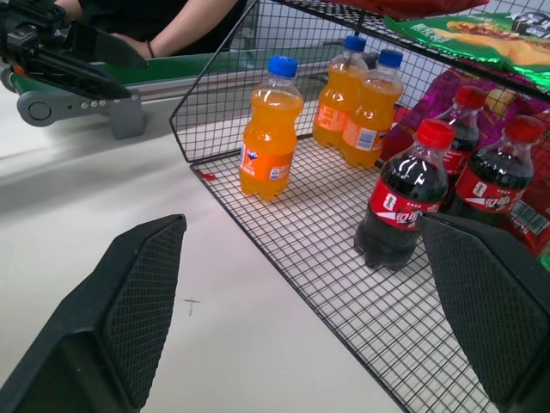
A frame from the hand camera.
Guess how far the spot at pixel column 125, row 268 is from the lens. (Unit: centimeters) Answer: 6.8
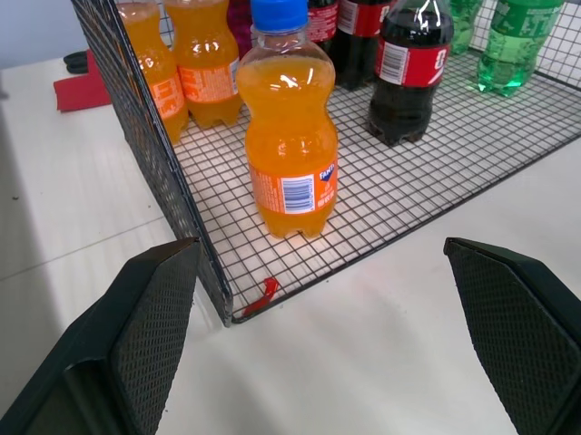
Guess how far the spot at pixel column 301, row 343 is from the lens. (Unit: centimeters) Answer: 21.8
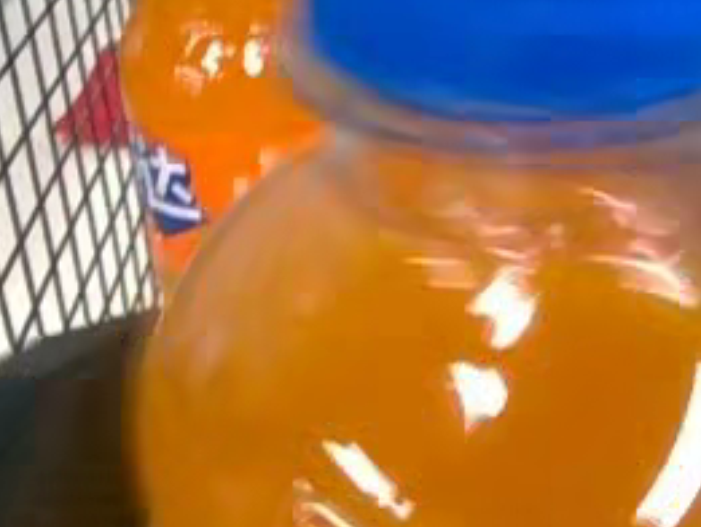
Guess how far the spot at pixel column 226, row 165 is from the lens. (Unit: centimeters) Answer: 21.5
